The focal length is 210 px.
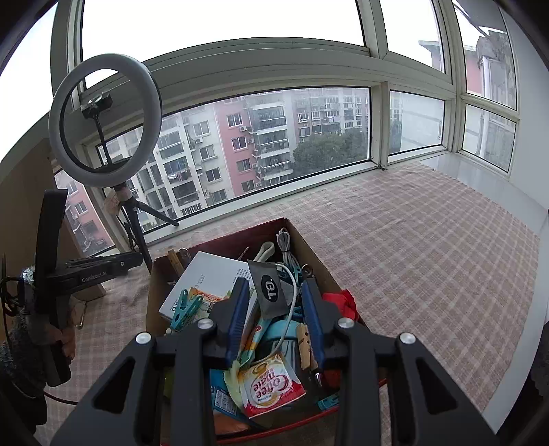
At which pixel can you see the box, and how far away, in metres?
(220,244), 0.349 metres

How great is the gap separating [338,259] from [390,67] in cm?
64.9

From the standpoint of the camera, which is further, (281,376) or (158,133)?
(158,133)

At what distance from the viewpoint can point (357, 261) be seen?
1.245 ft

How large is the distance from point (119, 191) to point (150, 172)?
157mm

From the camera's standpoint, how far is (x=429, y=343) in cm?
21.8

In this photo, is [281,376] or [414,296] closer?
[281,376]

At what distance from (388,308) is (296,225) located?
282 millimetres

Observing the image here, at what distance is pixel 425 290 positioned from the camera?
0.961ft

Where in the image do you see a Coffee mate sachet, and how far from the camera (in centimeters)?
(271,384), 16.1 centimeters

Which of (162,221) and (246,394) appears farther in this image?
(162,221)

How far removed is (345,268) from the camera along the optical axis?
1.224 feet

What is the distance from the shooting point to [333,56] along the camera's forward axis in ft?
1.308

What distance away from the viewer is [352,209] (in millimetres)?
521

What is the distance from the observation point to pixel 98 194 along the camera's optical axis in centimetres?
36.6

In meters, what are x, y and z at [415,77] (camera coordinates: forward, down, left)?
(0.520, -0.586, -0.542)

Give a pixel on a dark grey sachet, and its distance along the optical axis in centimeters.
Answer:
[271, 292], 24.2 centimeters

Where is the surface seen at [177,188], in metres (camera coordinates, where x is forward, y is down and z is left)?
(0.517, -0.109, 0.263)

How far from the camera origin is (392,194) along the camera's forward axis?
1.816ft

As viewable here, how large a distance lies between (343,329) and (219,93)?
0.497 m
